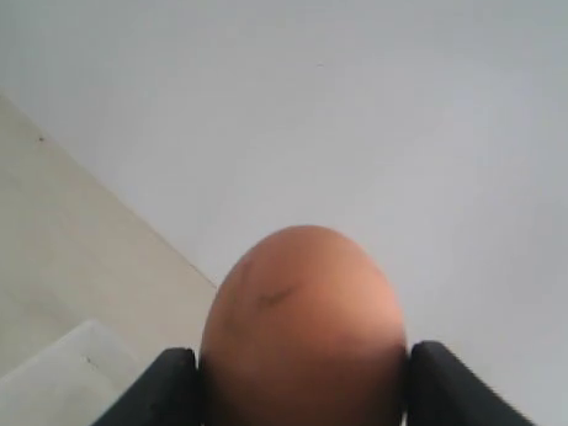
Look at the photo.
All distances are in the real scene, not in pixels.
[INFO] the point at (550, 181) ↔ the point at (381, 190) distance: 15.4cm
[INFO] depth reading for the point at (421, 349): 11.1cm
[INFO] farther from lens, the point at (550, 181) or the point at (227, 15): the point at (227, 15)
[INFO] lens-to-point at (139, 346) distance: 72.5cm
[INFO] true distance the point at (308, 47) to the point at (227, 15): 10.1cm
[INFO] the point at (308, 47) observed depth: 56.2cm
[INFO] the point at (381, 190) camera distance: 57.5cm
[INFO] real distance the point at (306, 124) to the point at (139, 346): 33.7cm
